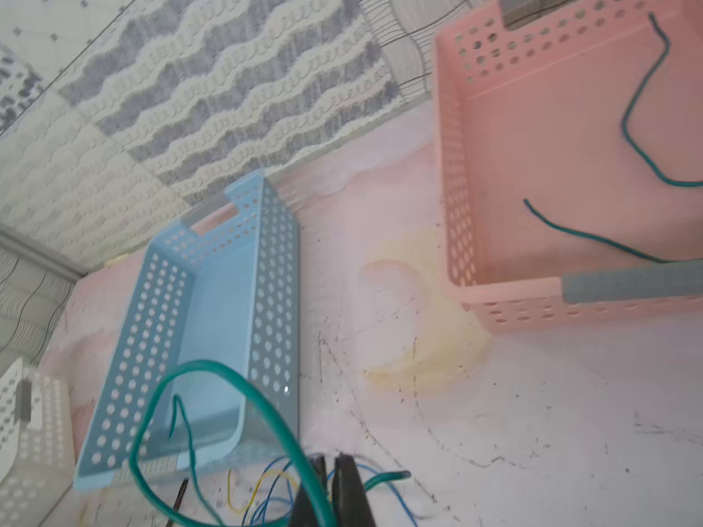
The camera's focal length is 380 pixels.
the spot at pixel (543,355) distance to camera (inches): 10.8
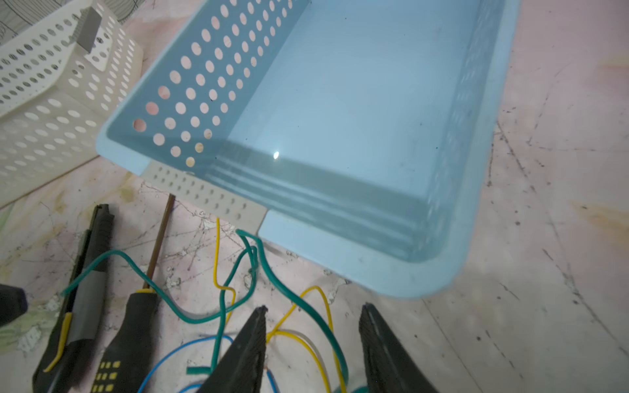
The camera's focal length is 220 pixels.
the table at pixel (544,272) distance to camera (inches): 4.7
